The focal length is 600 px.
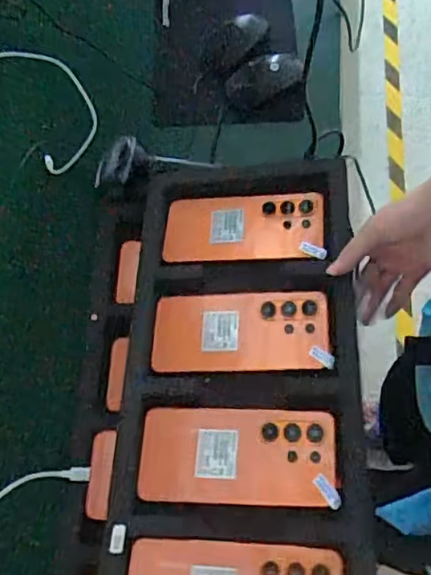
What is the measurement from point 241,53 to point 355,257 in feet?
1.273

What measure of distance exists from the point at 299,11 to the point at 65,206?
16.41 inches

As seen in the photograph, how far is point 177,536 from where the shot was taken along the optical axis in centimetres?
51.7

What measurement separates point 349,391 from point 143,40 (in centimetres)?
51.6

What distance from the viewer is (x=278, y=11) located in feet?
2.603

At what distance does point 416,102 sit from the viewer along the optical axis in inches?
60.24

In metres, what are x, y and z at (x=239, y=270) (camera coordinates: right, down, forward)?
(0.025, -0.019, 0.614)

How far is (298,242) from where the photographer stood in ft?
1.987

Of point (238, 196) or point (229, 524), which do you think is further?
point (238, 196)

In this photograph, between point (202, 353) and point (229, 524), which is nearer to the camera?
point (229, 524)

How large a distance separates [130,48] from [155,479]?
0.519 m

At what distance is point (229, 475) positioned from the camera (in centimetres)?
53.4

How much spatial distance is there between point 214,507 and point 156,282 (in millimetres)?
218

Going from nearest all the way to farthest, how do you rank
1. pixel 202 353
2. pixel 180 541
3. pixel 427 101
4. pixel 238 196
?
pixel 180 541, pixel 202 353, pixel 238 196, pixel 427 101

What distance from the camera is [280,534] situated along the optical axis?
513 mm

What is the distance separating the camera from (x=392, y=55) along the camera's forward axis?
1643mm

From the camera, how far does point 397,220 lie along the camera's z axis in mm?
551

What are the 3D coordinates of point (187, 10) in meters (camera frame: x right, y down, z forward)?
(-0.039, -0.380, 0.792)

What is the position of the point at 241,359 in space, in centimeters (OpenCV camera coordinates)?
(2.6, 6.6, 57.6)

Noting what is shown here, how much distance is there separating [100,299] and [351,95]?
1052 millimetres

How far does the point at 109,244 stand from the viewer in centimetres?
69.3

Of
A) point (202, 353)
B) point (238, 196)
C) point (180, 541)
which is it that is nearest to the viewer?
point (180, 541)

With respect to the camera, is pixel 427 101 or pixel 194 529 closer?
pixel 194 529
